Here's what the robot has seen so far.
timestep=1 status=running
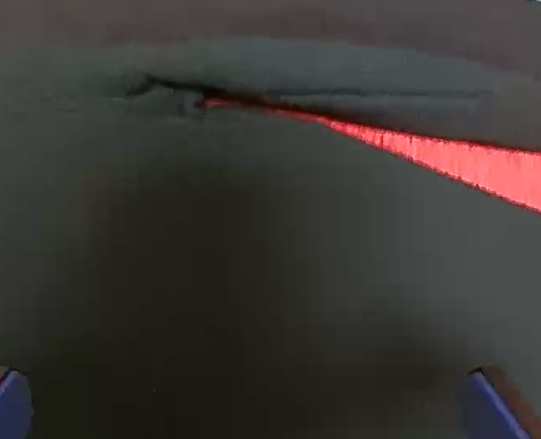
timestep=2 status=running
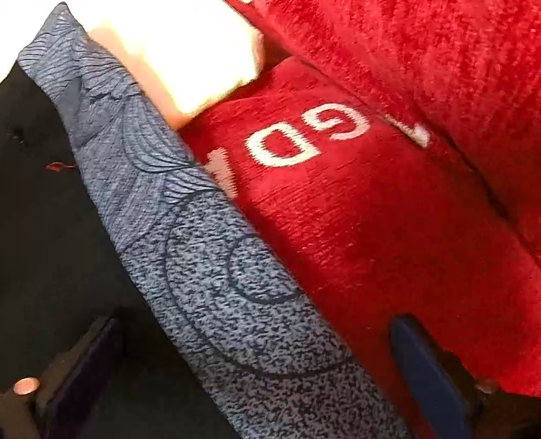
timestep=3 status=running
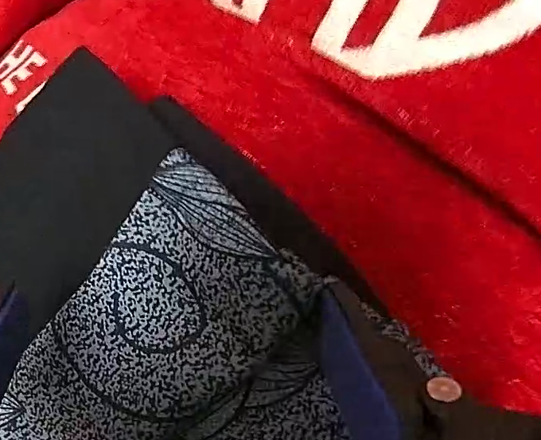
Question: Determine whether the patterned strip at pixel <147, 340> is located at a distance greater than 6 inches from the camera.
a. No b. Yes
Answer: a.

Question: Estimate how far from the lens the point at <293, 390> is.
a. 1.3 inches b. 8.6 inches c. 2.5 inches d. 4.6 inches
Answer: d.

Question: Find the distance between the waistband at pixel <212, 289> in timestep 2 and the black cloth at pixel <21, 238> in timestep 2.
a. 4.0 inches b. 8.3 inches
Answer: a.

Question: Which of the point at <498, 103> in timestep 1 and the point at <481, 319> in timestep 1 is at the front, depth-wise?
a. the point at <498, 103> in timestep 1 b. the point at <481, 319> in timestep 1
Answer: b.

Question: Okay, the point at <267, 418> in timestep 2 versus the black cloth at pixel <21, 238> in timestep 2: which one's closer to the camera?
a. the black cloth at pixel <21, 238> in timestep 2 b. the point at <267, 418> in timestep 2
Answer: b.

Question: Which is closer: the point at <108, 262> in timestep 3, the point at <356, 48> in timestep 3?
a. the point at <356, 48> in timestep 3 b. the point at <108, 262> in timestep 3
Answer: b.

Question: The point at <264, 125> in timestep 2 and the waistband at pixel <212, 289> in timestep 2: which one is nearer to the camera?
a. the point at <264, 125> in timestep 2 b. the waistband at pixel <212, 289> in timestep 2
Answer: b.

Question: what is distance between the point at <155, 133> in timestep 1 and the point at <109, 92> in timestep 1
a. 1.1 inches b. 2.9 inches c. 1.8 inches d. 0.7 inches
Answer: a.

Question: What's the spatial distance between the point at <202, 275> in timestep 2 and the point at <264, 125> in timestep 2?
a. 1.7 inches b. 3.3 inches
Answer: b.

